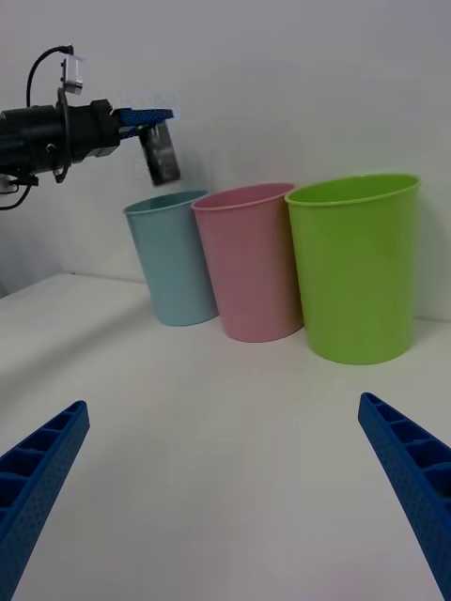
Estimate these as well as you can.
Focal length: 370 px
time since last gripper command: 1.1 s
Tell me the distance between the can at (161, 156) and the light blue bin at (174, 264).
Approximately 177 millimeters

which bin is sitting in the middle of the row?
The pink bin is in the middle, between the light blue and green ones.

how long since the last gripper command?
It has been 1.1 s since the last gripper command.

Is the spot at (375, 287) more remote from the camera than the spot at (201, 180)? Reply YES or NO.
NO

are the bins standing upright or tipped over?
All of the bins are standing upright.

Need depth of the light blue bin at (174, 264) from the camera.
Approximately 603 millimeters

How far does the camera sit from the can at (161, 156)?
Approximately 480 millimeters

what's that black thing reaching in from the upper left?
a robot arm with a blue gripper

